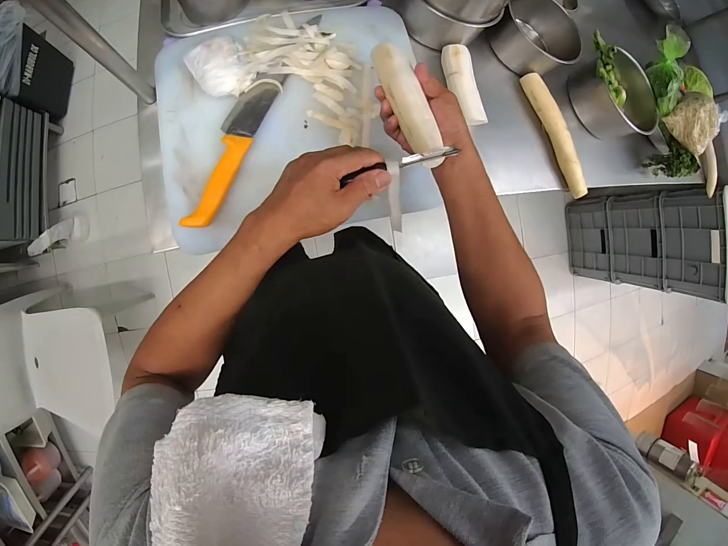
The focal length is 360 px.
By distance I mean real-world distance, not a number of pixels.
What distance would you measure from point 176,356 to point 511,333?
1.132 ft

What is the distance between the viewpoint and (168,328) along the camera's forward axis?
312mm

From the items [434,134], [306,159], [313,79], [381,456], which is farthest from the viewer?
[313,79]

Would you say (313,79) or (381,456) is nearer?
(381,456)

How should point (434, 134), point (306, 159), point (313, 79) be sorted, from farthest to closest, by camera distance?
point (313, 79) > point (434, 134) > point (306, 159)

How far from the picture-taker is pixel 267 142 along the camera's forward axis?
1.426 ft

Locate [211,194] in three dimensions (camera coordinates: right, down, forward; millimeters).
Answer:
(-195, -102, 418)

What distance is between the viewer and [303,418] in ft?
0.556

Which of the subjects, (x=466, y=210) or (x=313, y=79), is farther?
(x=313, y=79)

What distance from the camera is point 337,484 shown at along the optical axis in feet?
0.535

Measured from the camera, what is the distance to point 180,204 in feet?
1.421

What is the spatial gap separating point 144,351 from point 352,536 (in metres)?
0.285

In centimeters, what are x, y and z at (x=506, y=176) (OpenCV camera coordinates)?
(23.6, -15.7, 53.4)

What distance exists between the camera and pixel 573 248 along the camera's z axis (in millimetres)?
1439

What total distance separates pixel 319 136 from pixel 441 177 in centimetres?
17.9

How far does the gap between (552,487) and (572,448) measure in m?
0.033

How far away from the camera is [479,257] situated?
0.368 meters

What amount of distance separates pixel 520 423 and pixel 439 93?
1.146 ft

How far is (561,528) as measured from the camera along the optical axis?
0.470ft

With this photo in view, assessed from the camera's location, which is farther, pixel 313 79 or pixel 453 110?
pixel 313 79

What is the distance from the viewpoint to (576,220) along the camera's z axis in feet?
4.578

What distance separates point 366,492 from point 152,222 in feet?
1.573

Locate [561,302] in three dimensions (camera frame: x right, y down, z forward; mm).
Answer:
(968, 138, 1528)
